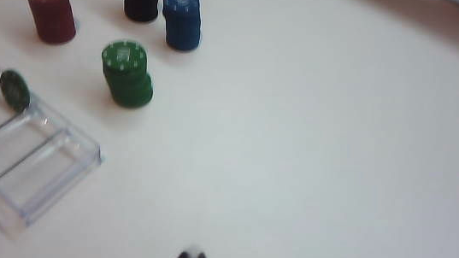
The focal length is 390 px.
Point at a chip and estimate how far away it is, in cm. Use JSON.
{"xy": [14, 90], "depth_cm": 34.5}
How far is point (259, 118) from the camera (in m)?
0.393
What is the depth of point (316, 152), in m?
0.376
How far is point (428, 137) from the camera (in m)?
0.407
